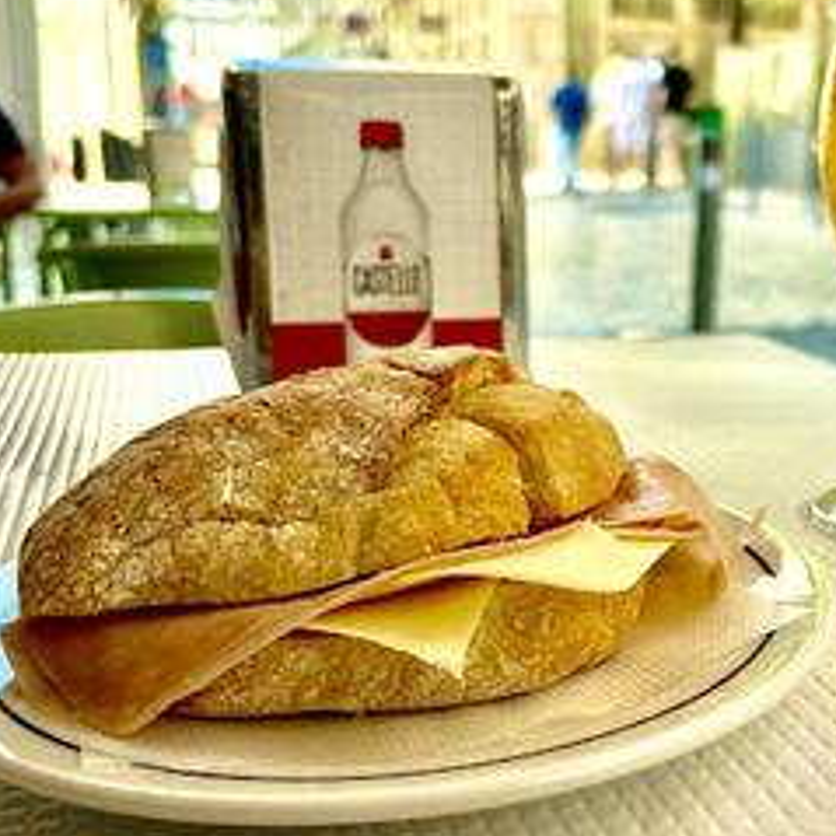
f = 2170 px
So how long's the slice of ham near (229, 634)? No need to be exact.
roughly 14 centimeters
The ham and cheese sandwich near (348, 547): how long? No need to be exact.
roughly 14 centimeters
